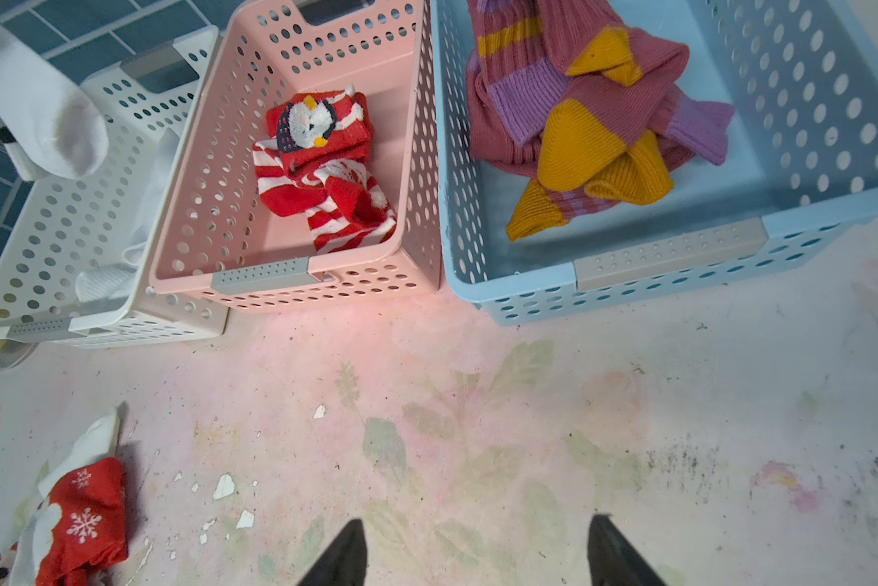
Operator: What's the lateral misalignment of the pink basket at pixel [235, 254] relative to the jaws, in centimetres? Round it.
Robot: 22 cm to the left.
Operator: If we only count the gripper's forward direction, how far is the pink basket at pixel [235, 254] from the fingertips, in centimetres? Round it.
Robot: ~26 cm.
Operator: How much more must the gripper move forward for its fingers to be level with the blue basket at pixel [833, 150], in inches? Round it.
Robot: ~6 in.
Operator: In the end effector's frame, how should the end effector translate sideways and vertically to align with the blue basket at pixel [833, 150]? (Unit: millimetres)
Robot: 193 mm to the right and 82 mm up.
